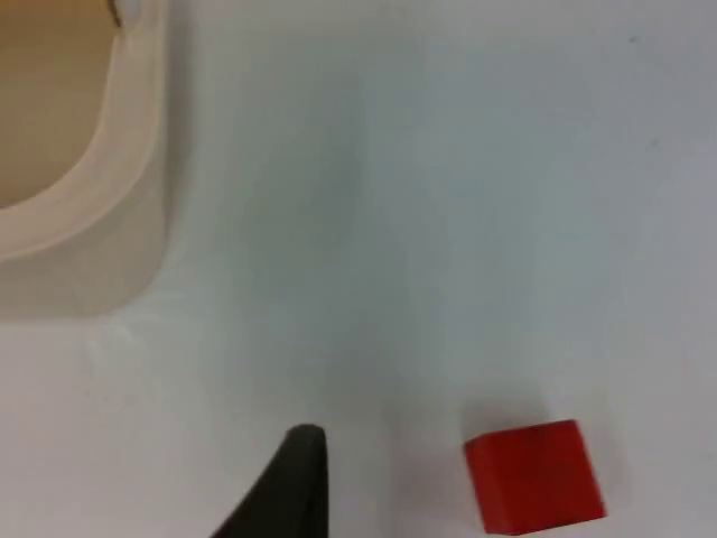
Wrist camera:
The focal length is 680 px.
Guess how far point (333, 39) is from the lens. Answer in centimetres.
~48.4 centimetres
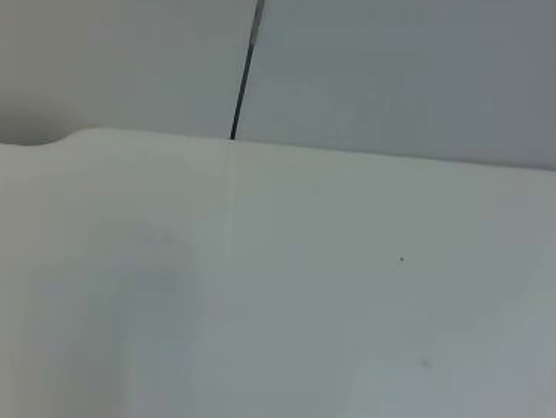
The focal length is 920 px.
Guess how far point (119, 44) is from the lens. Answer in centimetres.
~67.1 centimetres
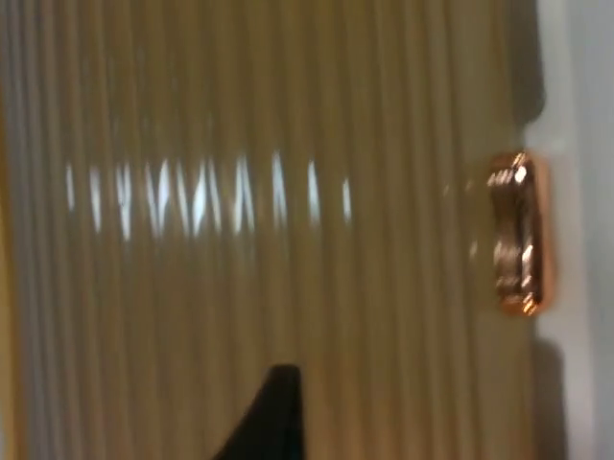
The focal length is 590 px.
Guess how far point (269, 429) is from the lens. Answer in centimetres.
~11.7 centimetres
